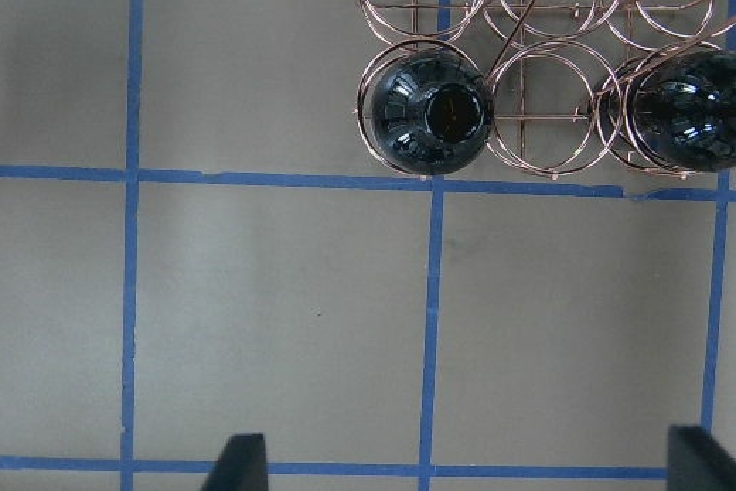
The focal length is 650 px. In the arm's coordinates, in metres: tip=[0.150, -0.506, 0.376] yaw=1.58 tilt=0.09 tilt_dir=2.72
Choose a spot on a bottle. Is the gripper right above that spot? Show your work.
Bottle: pixel (708, 109)
Where the gripper would land: (412, 270)
Offset right in the image ≈ 0.158 m
Offset up in the image ≈ 0.106 m
Image right, in the arm's axes = (cos(yaw), sin(yaw)) = (cos(1.58), sin(1.58)) = (-0.009, 1.000)
Image up, in the arm's axes = (-sin(yaw), cos(yaw)) = (-1.000, -0.009)
Move = offset right × image right + offset up × image up = 0.158 × (-0.009, 1.000) + 0.106 × (-1.000, -0.009) = (-0.107, 0.157) m
New position = tip + move = (0.150, -0.506) + (-0.107, 0.157) = (0.043, -0.349) m
Distance to move = √((-0.107)² + 0.157²) = 0.190 m
Lined up (within 0.02 m)? 0.190 ≥ 0.02, so no
